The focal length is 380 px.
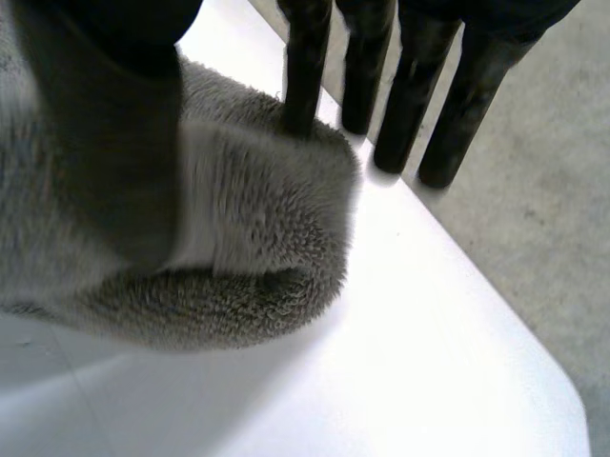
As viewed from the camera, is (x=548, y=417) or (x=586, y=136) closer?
(x=548, y=417)

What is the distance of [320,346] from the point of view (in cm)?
24.9

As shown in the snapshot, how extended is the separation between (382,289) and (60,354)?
0.26 metres

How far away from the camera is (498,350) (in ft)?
1.41

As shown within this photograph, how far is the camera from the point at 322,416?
0.701ft

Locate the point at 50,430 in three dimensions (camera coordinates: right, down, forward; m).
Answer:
(-0.092, 0.075, 0.135)

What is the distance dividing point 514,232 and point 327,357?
426 mm

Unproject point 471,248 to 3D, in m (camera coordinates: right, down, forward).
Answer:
(0.263, 0.035, 0.580)

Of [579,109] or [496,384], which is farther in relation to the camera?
[579,109]

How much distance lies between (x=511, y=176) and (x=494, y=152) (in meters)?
0.04

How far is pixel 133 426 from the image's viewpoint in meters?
0.15

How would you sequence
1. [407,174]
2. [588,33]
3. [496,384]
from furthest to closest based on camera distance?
[407,174] > [588,33] > [496,384]

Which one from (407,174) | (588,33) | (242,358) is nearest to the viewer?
(242,358)

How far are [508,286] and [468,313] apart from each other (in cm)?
17.0

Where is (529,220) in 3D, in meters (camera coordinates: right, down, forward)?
(0.325, -0.007, 0.532)

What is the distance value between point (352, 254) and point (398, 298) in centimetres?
6.2

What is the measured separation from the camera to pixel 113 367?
162 mm

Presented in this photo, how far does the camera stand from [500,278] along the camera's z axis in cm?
56.5

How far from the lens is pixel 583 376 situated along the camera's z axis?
526mm

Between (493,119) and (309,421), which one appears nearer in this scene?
(309,421)

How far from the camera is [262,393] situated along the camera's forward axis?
0.653ft

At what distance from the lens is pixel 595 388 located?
52.1 centimetres

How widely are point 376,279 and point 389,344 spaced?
0.07m
